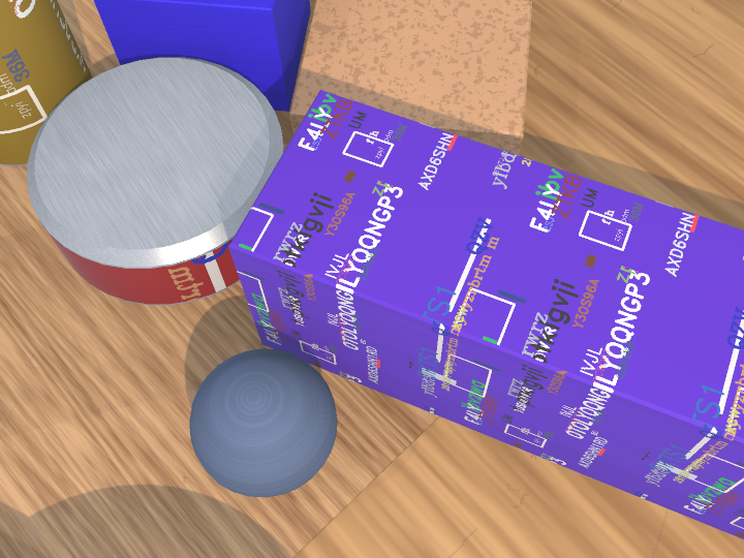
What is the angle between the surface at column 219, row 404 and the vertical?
About 64 degrees.
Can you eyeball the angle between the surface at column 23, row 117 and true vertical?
About 0 degrees.
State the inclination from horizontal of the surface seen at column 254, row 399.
About 3 degrees.
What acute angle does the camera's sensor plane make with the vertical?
About 62 degrees.
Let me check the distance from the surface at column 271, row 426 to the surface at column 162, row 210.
About 82 mm.
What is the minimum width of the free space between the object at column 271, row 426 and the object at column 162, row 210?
About 34 mm.
